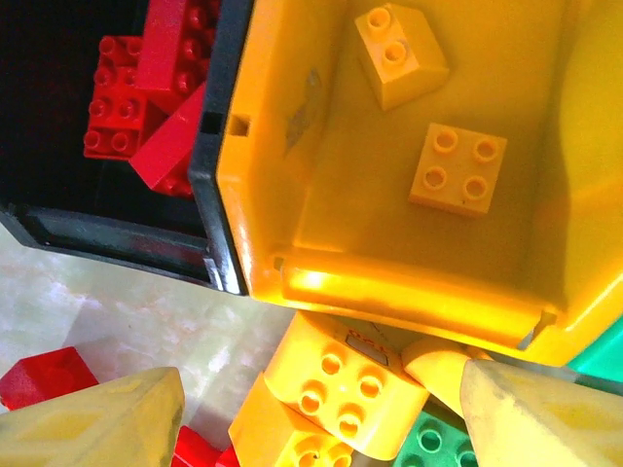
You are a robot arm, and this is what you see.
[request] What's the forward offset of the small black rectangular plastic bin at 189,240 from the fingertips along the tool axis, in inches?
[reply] 2.6 inches
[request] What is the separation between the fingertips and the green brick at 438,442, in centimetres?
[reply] 8.7 centimetres
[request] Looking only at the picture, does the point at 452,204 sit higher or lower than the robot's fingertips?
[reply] Higher
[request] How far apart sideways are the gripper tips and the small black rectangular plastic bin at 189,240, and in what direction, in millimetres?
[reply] Left 52 millimetres
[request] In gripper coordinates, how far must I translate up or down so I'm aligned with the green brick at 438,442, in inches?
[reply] Down 2.6 inches
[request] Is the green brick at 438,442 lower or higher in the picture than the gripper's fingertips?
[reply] Lower
